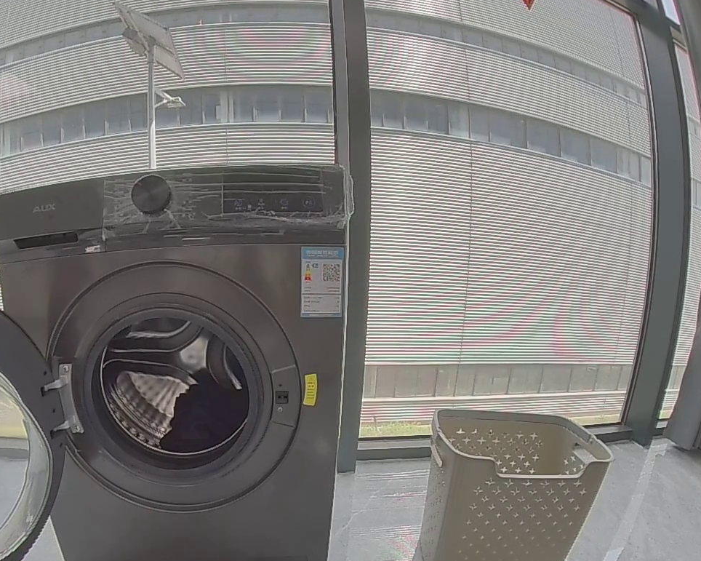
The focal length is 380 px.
The picture puts the point at (334, 355) at a depth of 60.6 centimeters.
Between the point at (512, 480) and the point at (510, 216), the one lying at greater depth is the point at (510, 216).
The z-distance from the camera to the point at (302, 190) is 57.9 centimeters.
For the point at (358, 140) versus the point at (495, 162), closer to the camera is the point at (358, 140).
The point at (354, 471) is at a depth of 117.9 centimeters.
The 3D distance between the point at (512, 480) and the point at (354, 471) comes to 65.9 centimeters.
